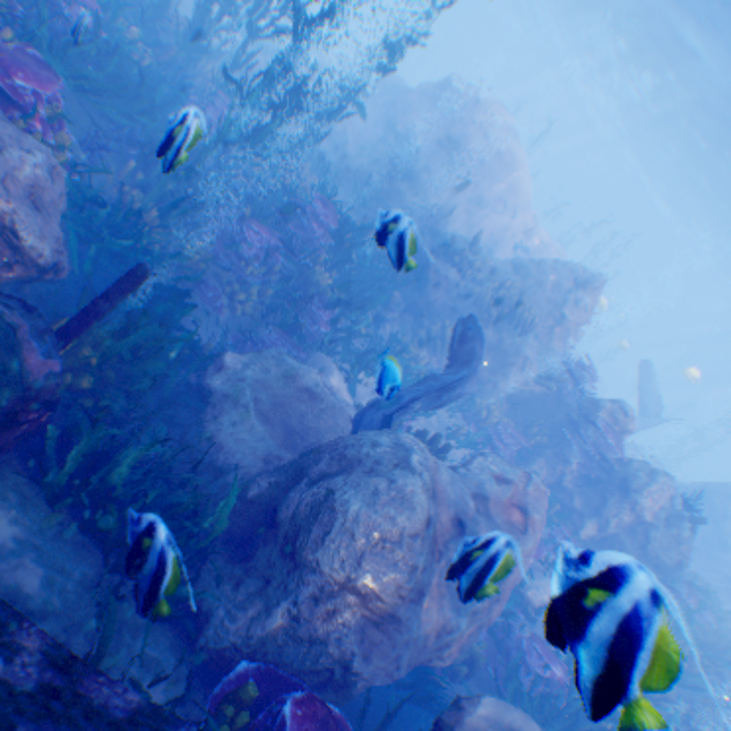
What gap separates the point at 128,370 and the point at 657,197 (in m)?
60.3

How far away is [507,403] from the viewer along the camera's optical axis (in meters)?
15.5

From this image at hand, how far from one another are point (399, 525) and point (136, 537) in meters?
2.91

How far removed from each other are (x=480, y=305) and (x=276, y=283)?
5.80 m

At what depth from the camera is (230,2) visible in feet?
44.4

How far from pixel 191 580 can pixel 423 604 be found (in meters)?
2.64

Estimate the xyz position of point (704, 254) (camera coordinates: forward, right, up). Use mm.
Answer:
(57714, 28019, 8763)

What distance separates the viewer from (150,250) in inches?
376

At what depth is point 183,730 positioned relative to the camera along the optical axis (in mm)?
3487

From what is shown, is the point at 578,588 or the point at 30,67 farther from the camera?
the point at 30,67

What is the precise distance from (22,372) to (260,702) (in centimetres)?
355

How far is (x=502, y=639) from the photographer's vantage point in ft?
34.7

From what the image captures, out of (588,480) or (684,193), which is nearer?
(588,480)

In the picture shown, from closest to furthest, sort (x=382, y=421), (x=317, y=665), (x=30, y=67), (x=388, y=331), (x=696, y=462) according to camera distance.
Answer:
(x=317, y=665) → (x=30, y=67) → (x=382, y=421) → (x=388, y=331) → (x=696, y=462)

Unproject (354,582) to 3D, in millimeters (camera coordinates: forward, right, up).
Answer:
(5959, -119, -2145)

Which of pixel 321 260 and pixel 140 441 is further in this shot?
pixel 321 260

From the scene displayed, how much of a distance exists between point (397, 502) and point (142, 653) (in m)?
2.85

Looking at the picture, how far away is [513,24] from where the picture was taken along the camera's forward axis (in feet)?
214

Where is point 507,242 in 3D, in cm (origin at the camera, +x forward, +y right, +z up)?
(2426, 501, 426)

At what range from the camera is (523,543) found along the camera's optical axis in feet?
29.7

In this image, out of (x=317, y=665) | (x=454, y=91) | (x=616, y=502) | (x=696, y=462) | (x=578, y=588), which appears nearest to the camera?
(x=578, y=588)

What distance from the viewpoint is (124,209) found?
9687mm

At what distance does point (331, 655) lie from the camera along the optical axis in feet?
19.5
